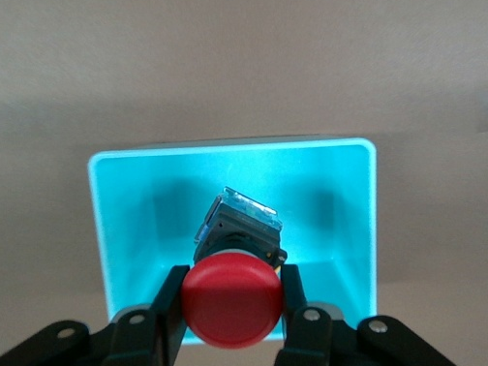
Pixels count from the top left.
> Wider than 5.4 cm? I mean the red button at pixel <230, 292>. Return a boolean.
False
